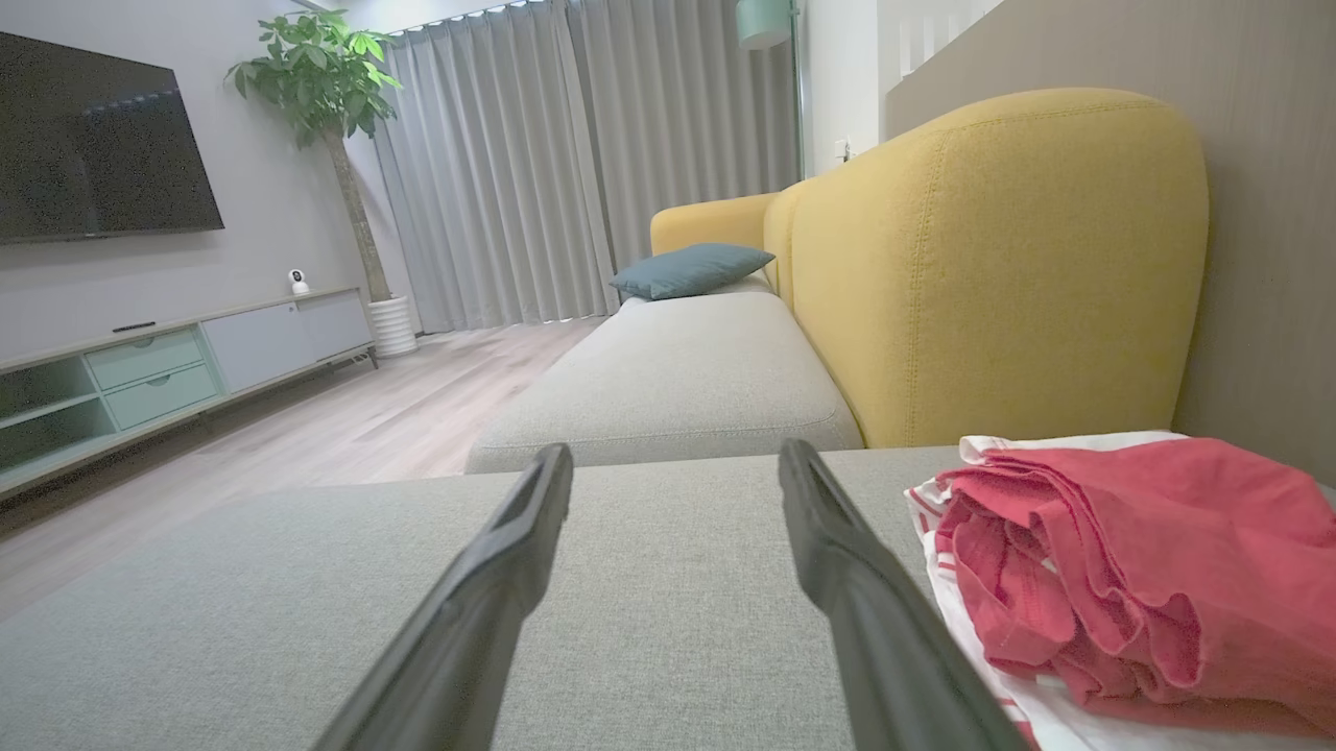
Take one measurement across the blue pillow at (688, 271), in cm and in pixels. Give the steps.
Real size ≈ 51.3 cm
Edges: (622, 291), (761, 251)
Size in pixels = √((761 - 622)² + (291 - 251)²) = 145 px
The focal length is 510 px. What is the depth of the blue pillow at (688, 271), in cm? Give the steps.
Distance = focal length × real size / size in pixels = 510 × 51.3 / 145 = 180.4 cm
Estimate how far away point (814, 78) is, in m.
2.70
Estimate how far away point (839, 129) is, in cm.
221.7
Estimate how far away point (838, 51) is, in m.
2.10
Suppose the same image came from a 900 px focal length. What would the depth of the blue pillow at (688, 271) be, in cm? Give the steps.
Distance = focal length × real size / size in pixels = 900 × 51.3 / 145 = 318.4 cm
